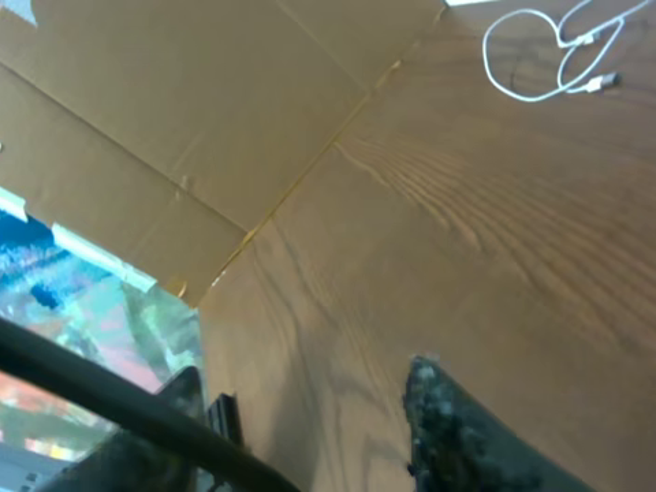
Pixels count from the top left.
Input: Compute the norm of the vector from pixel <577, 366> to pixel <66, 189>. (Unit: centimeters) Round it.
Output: ~84 cm.
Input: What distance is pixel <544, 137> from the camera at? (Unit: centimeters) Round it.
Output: ~49 cm.
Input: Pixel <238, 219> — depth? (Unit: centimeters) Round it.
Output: ~92 cm.
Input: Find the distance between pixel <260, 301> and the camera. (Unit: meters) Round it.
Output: ~0.76 m.
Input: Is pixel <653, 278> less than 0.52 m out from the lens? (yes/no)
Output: Yes.
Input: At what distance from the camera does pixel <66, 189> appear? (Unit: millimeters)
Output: ~796 mm.
